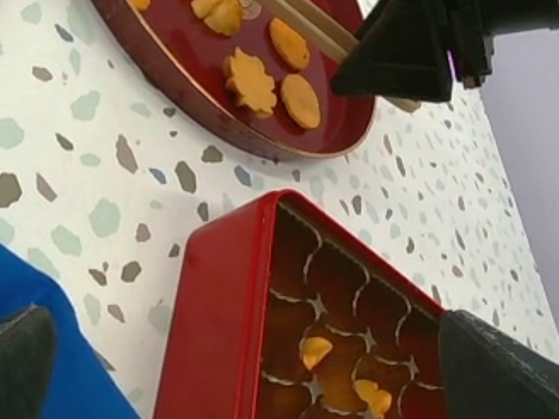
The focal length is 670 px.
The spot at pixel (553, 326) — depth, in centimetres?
75.9 cm
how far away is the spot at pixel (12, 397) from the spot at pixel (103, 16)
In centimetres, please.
27.8 cm
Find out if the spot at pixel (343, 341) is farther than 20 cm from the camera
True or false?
true
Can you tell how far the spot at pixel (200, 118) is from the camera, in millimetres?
386 mm
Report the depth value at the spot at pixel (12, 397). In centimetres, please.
12.3 cm
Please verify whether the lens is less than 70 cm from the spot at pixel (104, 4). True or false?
true
